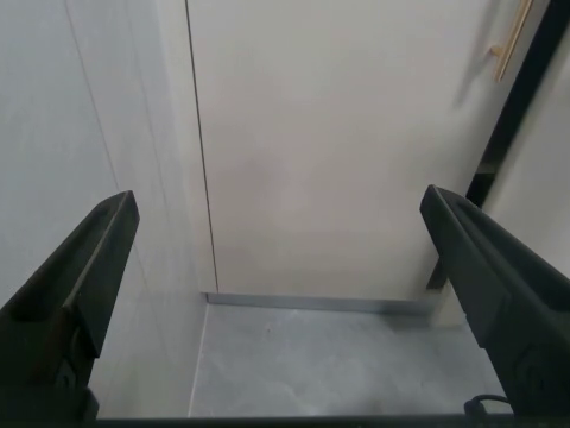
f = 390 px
Q1. Estimate the distance from the camera to point (549, 164). Report lengths in cm.
A1. 64.6 cm

Q2. Estimate the distance from the camera to point (458, 378). Report lengths in cm.
A2. 80.0 cm

Q3. Estimate the distance from the camera to point (177, 118). Report lengths in cm.
A3. 56.8 cm

Q4. Estimate the distance from the camera to point (50, 146). Report lengths in cm.
A4. 27.6 cm

Q5. Estimate the distance from the camera to point (192, 31). Report lengths in cm.
A5. 49.3 cm

Q6. Estimate the distance from the camera to point (102, 55). Report lengths in cm.
A6. 34.9 cm

